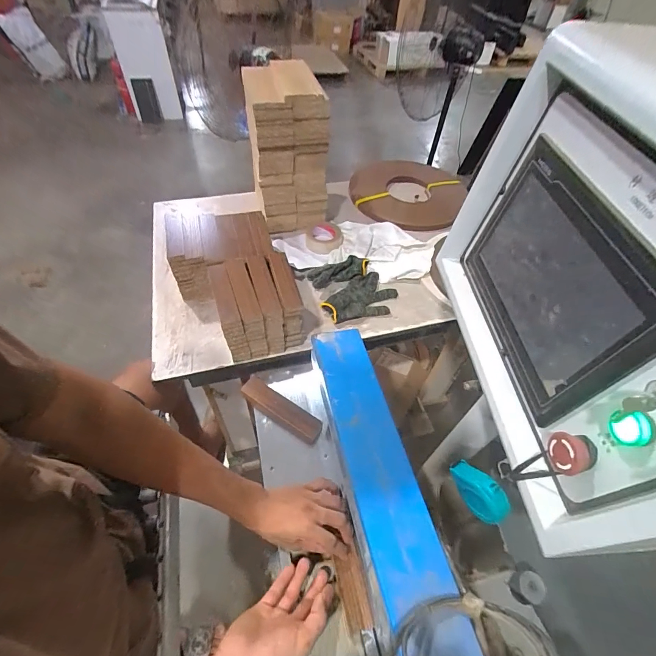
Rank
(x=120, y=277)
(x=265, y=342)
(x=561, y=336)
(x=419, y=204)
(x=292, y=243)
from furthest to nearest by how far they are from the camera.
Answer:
(x=120, y=277) → (x=419, y=204) → (x=292, y=243) → (x=265, y=342) → (x=561, y=336)

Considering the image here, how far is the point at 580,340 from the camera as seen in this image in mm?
344

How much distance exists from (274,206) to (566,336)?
0.868m

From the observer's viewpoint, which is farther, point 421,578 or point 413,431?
point 413,431

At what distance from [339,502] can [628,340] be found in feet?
1.451

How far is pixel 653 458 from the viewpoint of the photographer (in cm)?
27.9

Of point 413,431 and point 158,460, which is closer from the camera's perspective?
point 158,460

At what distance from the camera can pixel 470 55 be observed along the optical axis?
195.1cm

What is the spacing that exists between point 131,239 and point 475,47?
86.09 inches

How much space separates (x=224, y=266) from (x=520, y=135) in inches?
23.13

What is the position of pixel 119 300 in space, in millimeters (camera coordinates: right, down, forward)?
(-1280, -167, 2192)

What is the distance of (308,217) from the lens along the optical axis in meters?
1.079

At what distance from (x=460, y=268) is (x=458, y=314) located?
92 millimetres

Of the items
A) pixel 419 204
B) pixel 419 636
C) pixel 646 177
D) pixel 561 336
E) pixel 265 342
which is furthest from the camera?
pixel 419 204

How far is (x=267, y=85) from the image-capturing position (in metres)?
0.911

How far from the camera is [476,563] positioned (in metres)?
0.748

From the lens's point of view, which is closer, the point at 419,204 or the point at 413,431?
the point at 419,204

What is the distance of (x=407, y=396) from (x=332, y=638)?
98.4 cm

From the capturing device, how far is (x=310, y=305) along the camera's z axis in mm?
934

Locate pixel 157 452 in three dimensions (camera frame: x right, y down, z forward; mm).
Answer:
(-230, 168, 482)

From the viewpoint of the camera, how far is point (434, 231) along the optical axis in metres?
1.142

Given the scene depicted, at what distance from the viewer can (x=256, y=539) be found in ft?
4.137

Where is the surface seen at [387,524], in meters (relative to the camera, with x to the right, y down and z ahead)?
(0.087, 0.288, 0.524)
